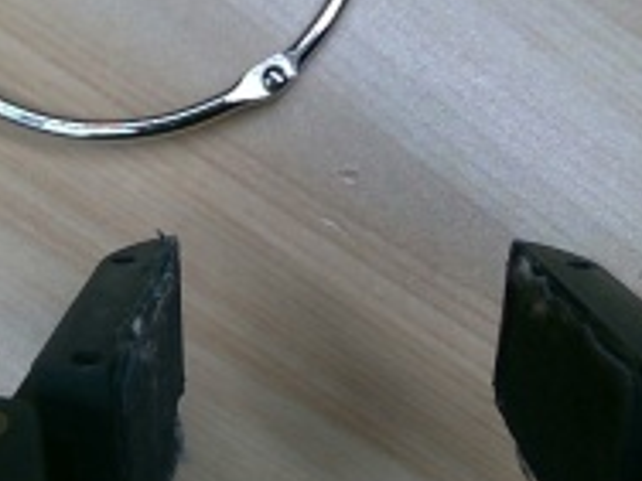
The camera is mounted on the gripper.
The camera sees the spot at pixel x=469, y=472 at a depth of 135 millimetres.
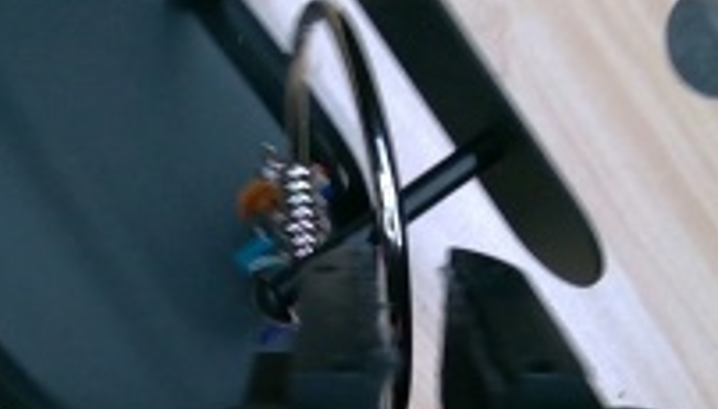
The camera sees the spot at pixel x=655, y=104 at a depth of 333 millimetres.
